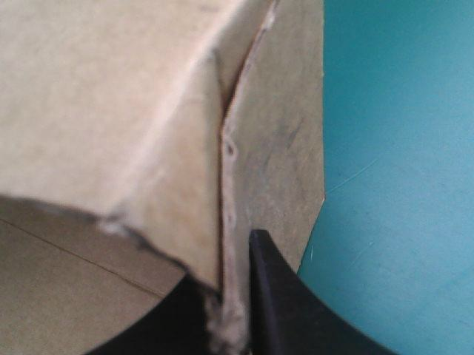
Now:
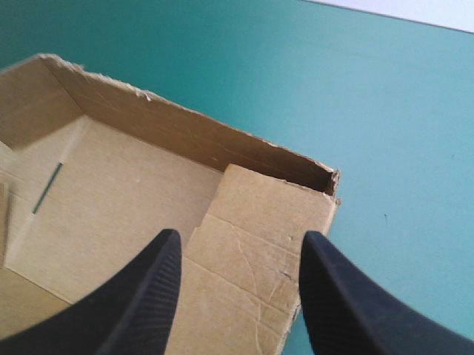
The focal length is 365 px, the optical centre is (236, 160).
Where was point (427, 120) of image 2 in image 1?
out of view
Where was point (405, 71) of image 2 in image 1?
out of view
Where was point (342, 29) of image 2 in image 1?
out of view
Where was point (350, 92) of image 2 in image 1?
out of view
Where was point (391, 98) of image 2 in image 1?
out of view
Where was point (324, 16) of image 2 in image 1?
out of view
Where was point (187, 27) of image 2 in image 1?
out of view
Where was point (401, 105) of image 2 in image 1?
out of view
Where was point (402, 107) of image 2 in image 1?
out of view
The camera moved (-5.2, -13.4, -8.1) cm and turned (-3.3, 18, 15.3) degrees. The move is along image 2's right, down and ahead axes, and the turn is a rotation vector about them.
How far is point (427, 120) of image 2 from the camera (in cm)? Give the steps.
Match in image 1: out of view, so can't triangulate
Depth ~ 36.5 cm
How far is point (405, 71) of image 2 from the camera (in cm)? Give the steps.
Match in image 1: out of view, so can't triangulate
Depth ~ 38.3 cm
